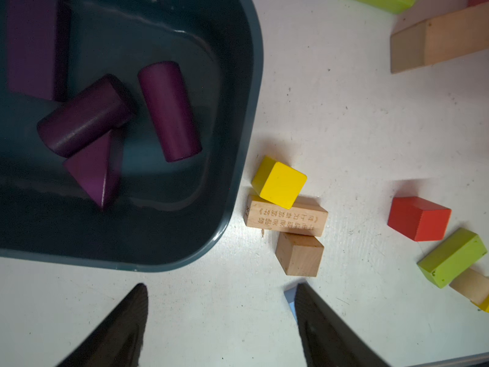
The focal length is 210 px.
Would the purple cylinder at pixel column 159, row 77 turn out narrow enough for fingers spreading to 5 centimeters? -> Yes.
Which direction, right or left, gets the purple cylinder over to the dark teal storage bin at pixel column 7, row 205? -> Left.
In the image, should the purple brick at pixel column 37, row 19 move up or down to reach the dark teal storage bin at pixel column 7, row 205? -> Down.
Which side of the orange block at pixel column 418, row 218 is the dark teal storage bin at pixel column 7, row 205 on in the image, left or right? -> Left.
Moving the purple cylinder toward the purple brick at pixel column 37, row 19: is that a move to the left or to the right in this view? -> Left.
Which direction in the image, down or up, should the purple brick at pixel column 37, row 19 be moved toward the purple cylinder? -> Down.
